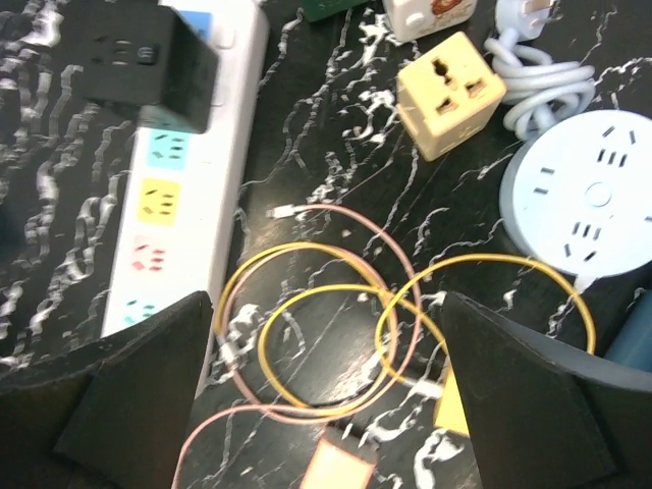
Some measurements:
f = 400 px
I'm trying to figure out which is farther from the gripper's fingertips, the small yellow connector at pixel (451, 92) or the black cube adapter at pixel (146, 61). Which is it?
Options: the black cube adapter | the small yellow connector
the black cube adapter
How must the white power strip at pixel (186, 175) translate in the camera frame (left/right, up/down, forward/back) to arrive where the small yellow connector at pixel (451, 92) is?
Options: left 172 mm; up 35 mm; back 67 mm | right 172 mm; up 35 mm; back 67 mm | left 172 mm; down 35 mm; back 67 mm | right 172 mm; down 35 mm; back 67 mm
right 172 mm; up 35 mm; back 67 mm
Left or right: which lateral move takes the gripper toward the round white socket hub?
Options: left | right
right
